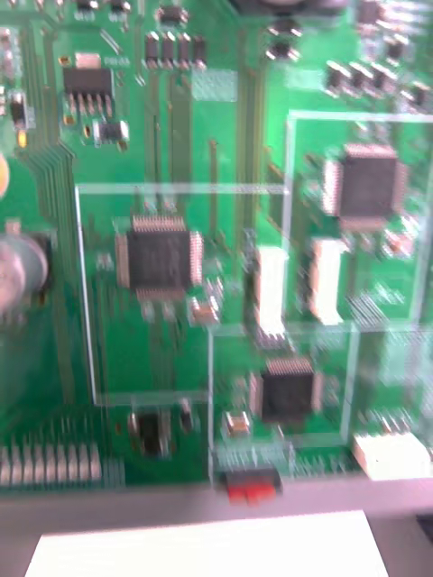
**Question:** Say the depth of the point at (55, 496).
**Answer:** The depth of the point at (55, 496) is 67 mm.

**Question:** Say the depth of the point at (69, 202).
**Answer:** The depth of the point at (69, 202) is 54 mm.

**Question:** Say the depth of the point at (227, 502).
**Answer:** The depth of the point at (227, 502) is 71 mm.

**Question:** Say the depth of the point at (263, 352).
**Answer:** The depth of the point at (263, 352) is 63 mm.

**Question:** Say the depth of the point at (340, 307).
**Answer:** The depth of the point at (340, 307) is 62 mm.

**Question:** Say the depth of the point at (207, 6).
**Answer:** The depth of the point at (207, 6) is 49 mm.

